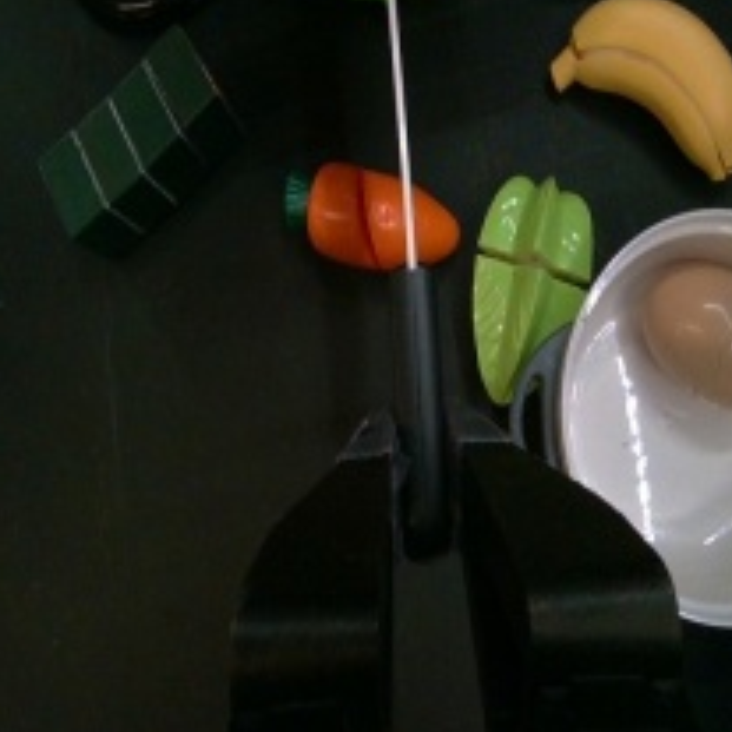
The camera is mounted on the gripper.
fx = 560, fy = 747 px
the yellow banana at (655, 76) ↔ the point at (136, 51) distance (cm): 26.0
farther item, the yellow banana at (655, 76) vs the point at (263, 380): point at (263, 380)
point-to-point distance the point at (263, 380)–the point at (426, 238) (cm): 9.4
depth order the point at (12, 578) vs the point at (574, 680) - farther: point at (12, 578)
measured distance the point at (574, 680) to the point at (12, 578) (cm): 29.6
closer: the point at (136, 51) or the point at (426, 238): point at (426, 238)
